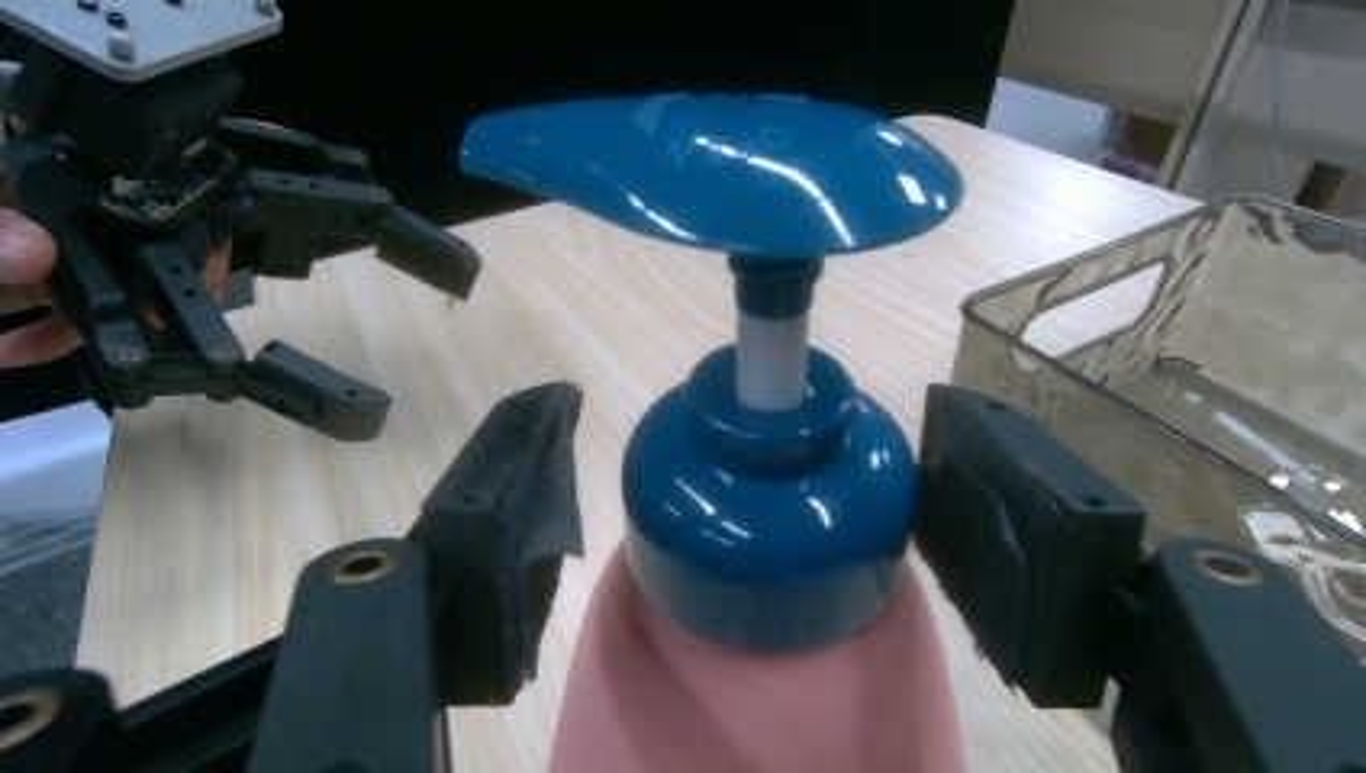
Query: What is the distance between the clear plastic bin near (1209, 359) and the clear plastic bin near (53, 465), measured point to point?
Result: 58.1 inches.
